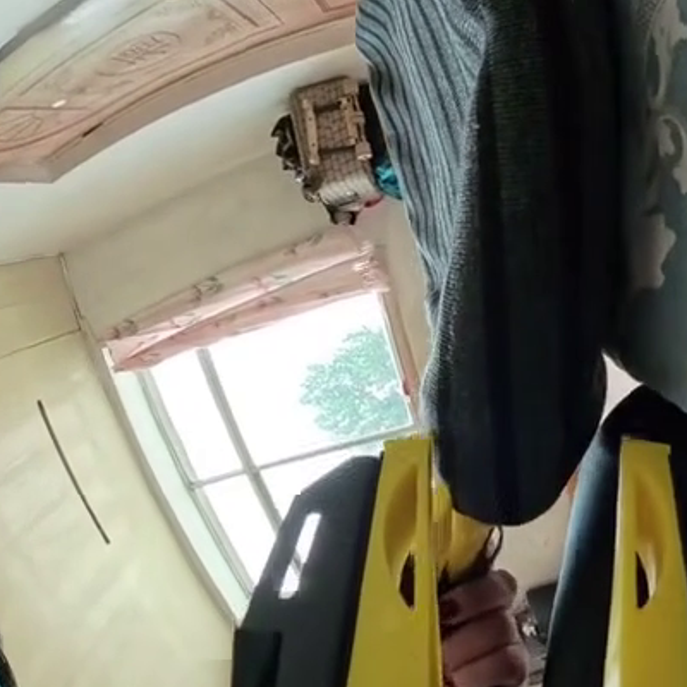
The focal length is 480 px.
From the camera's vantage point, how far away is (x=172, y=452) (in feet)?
10.994

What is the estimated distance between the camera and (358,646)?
0.065 m

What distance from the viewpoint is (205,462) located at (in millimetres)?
3361

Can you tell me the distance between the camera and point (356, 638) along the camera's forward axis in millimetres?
67

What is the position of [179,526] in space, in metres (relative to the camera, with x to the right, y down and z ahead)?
(-1.225, 1.194, 3.283)

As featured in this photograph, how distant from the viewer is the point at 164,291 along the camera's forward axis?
111.34 inches

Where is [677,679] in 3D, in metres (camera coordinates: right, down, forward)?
(0.044, 0.046, 0.044)

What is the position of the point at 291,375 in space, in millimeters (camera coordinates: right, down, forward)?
(-321, 183, 3013)

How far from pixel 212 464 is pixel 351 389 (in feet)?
3.875

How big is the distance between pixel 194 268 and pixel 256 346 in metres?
0.585

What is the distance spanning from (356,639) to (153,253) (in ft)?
9.818

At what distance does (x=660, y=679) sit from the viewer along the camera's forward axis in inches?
1.77

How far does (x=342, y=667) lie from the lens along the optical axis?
63 millimetres

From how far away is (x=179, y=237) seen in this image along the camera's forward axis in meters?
2.731

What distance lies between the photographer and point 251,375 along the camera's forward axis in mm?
3075
